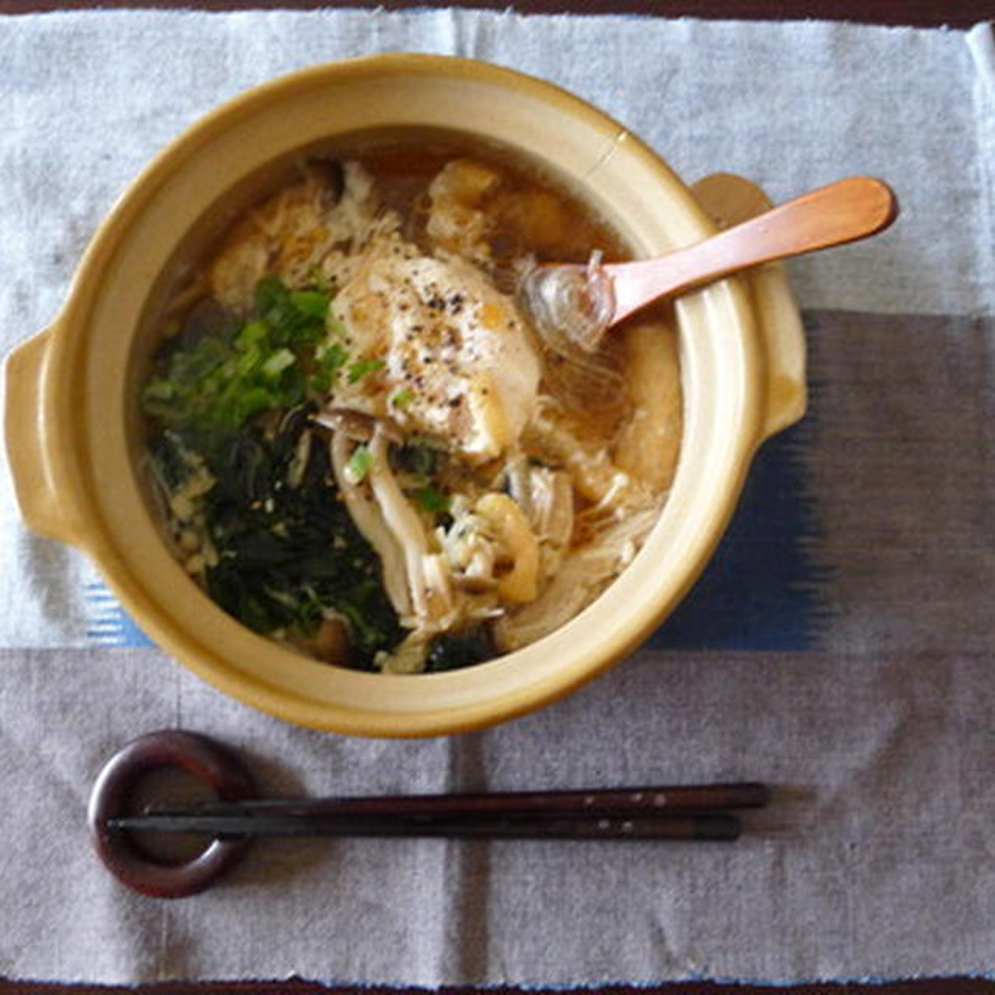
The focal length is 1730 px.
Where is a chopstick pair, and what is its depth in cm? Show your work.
Pixel: (476, 815)
Endpoints: (112, 820), (765, 801)
Size in pixels = √((765 − 112)² + (820 − 801)²) = 653 px
Physical size ≈ 22.0 cm
Depth = focal length × physical size / size in pixels = 1730 × 22.0 / 653 = 58.3 cm
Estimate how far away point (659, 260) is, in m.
0.54
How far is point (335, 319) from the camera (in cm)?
56.6
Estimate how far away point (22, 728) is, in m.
0.60
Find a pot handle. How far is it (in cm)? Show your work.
Pixel: (767, 303)
Endpoints: (729, 173), (795, 422)
Size in pixels = √((795 − 729)² + (422 − 173)²) = 258 px
Physical size ≈ 8.0 cm
Depth = focal length × physical size / size in pixels = 1730 × 8.0 / 258 = 53.6 cm
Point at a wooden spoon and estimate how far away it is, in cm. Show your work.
Pixel: (706, 260)
Endpoints: (532, 319), (893, 195)
Size in pixels = √((893 − 532)² + (319 − 195)²) = 382 px
Physical size ≈ 11.7 cm
Depth = focal length × physical size / size in pixels = 1730 × 11.7 / 382 = 53.0 cm
